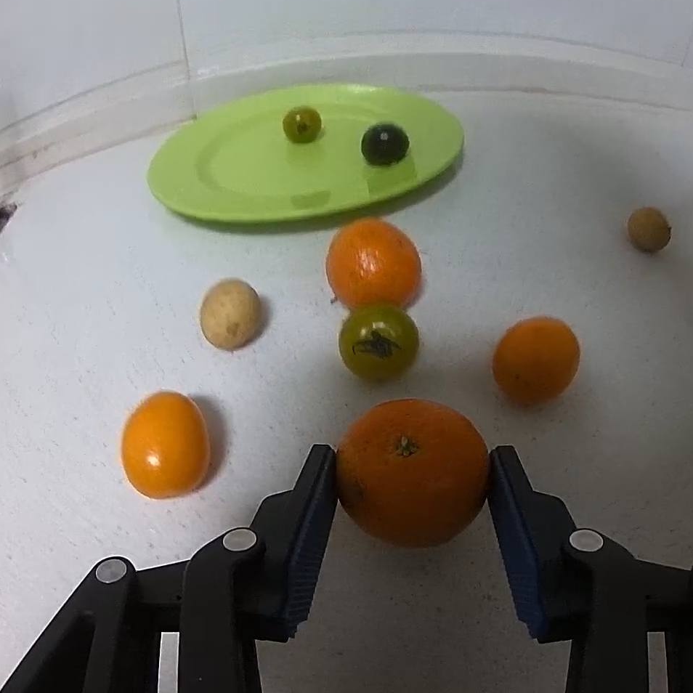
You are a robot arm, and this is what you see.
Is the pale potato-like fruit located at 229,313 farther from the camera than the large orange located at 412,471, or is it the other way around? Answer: The more distant is the pale potato-like fruit.
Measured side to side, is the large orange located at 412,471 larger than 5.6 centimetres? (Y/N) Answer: N
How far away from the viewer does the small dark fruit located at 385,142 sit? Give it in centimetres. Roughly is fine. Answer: That's 25 centimetres.
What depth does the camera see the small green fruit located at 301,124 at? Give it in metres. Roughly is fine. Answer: 0.28 metres, roughly.
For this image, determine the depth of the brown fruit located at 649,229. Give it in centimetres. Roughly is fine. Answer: Estimated at 22 centimetres.
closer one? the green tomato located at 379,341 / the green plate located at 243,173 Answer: That's the green tomato.
